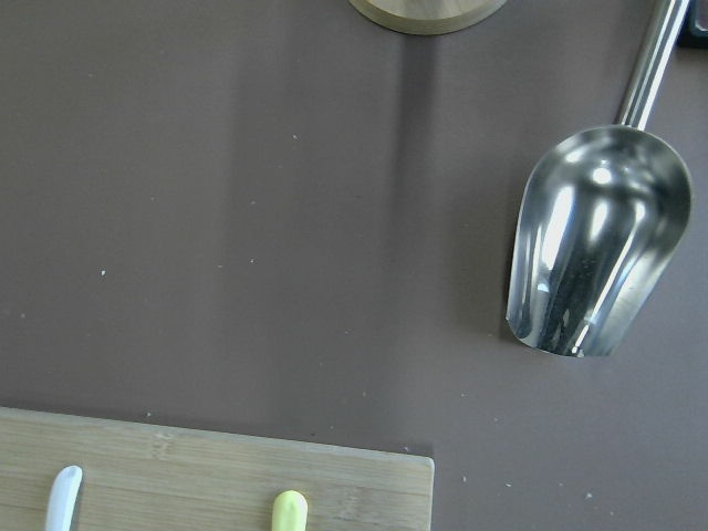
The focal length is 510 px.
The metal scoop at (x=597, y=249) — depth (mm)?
326 millimeters
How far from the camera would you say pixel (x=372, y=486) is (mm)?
339 millimeters
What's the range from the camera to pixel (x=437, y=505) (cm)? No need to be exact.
35 centimeters
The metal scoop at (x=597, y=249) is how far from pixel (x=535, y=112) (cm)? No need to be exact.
11 centimeters
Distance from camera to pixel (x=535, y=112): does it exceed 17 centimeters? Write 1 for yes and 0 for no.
1
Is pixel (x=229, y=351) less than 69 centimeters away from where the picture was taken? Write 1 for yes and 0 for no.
1
